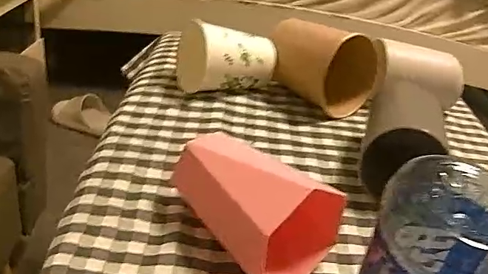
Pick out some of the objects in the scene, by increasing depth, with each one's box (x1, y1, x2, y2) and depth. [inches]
white paper cup: [176, 20, 277, 93], 15.5 in
brown cardboard tube: [271, 18, 379, 117], 17.6 in
slipper: [51, 93, 111, 137], 52.0 in

